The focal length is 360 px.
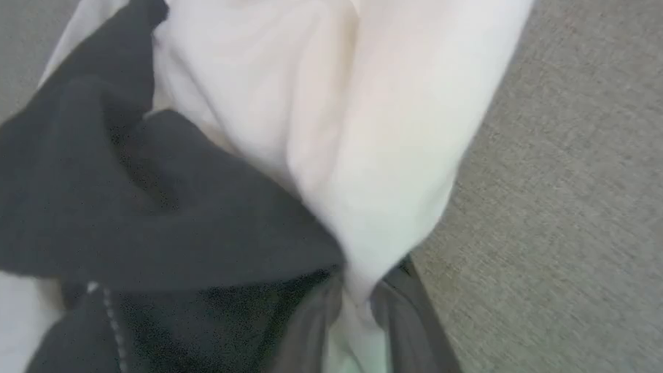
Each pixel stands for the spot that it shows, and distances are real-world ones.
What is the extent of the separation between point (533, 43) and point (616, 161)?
0.05m

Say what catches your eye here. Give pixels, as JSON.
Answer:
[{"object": "black sleeve", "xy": [152, 216]}, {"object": "white cloth", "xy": [327, 69]}]

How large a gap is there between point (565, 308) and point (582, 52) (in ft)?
0.26

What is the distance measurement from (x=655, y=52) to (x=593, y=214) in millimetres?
55

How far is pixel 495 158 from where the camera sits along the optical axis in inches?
4.47

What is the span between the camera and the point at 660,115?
0.10 meters

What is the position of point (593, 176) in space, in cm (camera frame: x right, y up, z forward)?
(7.9, 0.3, 10.5)

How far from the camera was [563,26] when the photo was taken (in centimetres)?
11.5

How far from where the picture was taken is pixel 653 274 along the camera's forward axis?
0.10 metres

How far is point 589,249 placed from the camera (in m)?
0.10

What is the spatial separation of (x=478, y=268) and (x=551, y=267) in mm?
21

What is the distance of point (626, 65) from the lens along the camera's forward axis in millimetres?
107

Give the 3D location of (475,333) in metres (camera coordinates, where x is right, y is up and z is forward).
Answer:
(0.044, -0.045, 0.109)

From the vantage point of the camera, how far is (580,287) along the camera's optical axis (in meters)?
0.10

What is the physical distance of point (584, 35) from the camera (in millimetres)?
112
